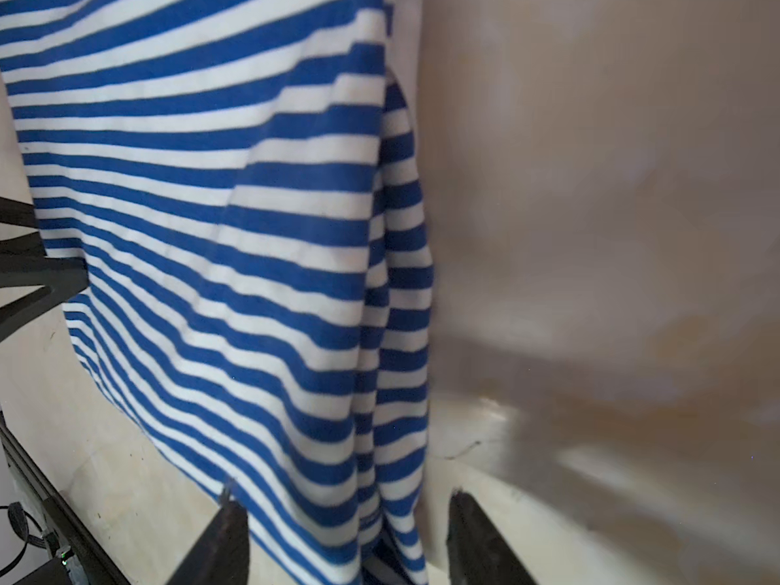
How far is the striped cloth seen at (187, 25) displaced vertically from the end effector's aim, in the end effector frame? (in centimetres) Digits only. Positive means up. 8.9
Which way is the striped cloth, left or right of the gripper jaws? left
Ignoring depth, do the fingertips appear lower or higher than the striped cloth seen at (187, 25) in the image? lower
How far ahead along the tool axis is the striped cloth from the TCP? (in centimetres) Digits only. 5.3
